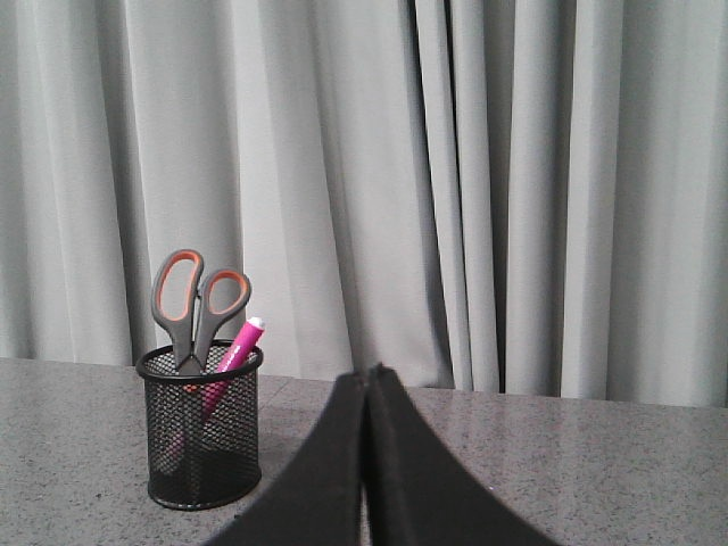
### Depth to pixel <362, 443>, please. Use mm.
85mm from the camera.

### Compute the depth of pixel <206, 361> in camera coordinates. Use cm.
It's 45.7cm away.

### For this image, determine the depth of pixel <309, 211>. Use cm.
Its depth is about 62.5cm.

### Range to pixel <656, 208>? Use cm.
About 58.5cm from the camera.

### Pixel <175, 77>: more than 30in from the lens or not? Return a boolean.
false

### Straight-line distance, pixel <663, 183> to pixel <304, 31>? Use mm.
It's about 415mm.

